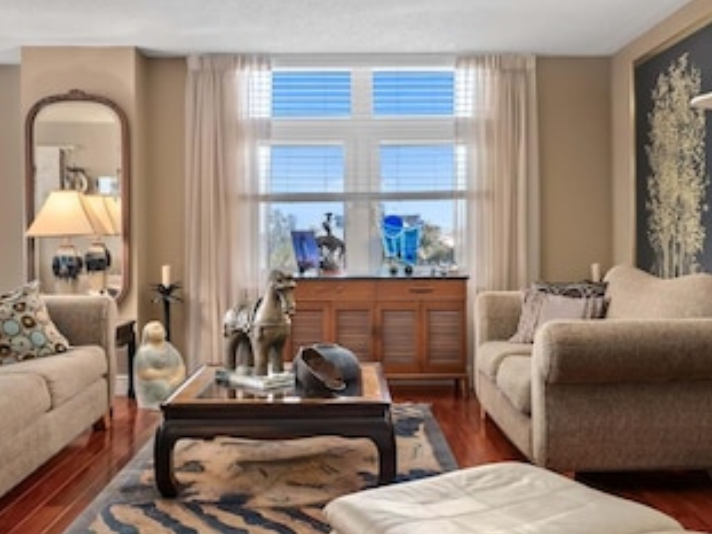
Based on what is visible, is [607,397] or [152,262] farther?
[152,262]

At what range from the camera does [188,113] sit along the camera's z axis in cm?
569

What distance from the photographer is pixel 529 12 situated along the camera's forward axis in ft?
15.2

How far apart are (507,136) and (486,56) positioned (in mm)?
607

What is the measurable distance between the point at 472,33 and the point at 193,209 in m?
2.31

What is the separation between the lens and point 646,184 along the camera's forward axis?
515 cm

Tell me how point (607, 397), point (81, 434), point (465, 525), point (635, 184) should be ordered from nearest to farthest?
1. point (465, 525)
2. point (607, 397)
3. point (81, 434)
4. point (635, 184)

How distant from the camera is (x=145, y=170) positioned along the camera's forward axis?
18.7 ft

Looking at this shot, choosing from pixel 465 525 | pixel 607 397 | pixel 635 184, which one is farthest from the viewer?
pixel 635 184

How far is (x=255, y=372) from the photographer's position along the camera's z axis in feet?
11.6

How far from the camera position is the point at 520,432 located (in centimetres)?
356

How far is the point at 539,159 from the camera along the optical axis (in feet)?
19.2

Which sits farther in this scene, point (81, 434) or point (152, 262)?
point (152, 262)

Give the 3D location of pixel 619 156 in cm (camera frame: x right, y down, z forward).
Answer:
(193, -80, 572)

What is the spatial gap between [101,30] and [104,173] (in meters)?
1.00

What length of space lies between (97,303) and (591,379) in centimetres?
278

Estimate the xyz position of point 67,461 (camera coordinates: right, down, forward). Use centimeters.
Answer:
(-139, 94, 384)

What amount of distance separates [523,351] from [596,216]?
6.76 feet

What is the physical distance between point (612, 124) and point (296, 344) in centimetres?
284

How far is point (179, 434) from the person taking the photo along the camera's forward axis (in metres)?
3.09

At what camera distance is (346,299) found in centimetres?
541

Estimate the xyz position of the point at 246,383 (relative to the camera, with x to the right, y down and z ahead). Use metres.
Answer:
(-0.47, 0.50, 3.37)

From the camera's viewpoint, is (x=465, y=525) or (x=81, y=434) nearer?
(x=465, y=525)
